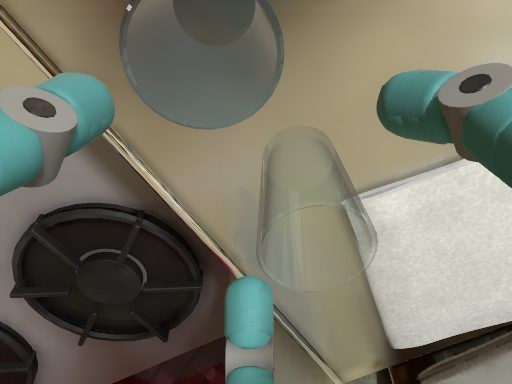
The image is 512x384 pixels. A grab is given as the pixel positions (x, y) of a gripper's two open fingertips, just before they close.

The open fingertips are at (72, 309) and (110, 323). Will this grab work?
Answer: Yes

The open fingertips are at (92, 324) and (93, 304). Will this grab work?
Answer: No

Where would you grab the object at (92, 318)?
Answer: [[80, 312], [103, 319]]

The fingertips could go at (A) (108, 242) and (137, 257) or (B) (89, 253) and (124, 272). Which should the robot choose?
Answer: A

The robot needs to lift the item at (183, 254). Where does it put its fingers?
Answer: [[114, 234], [141, 245]]

